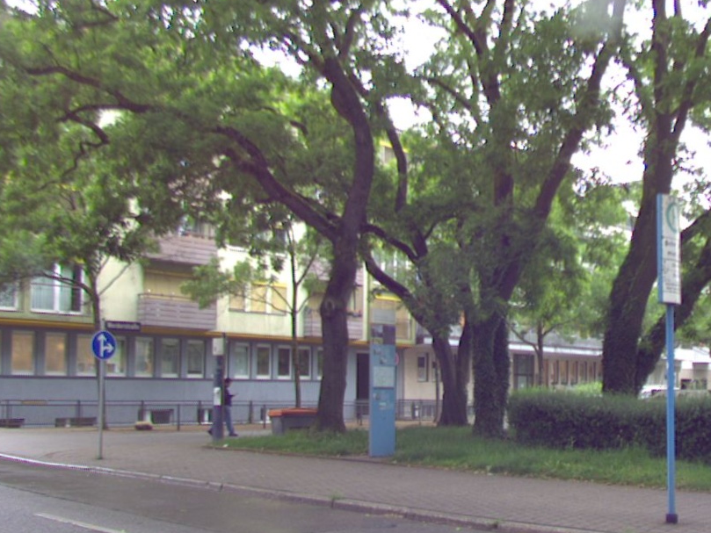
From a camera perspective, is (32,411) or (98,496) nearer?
(98,496)

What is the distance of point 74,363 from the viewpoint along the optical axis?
38058mm

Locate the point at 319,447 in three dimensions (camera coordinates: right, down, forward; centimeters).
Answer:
(-71, 363, 1803)

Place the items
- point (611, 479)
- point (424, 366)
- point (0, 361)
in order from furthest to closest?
point (424, 366)
point (0, 361)
point (611, 479)

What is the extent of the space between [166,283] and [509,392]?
23803 millimetres

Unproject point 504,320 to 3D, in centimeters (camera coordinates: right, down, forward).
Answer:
(349, 123, 2019)

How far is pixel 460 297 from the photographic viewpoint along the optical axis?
17.1 meters

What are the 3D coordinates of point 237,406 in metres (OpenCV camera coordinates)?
(-5.62, 6.62, 43.24)

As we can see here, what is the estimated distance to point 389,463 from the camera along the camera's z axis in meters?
15.6

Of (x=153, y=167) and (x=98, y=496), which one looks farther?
(x=153, y=167)

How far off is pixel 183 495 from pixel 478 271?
7.95m

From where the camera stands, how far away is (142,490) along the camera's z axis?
13967 millimetres

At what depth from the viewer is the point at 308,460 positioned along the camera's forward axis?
1720cm

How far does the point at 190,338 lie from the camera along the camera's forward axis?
1634 inches

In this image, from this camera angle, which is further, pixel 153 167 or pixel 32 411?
pixel 32 411

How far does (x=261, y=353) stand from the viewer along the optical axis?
4977cm

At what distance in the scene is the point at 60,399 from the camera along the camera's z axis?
37569 millimetres

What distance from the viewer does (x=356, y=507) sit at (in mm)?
11229

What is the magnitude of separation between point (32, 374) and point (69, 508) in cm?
2742

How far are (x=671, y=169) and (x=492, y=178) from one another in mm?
4127

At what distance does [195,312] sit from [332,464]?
82.2 feet

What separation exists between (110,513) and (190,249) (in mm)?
29978

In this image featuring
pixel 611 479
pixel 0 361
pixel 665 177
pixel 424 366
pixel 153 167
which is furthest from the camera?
pixel 424 366
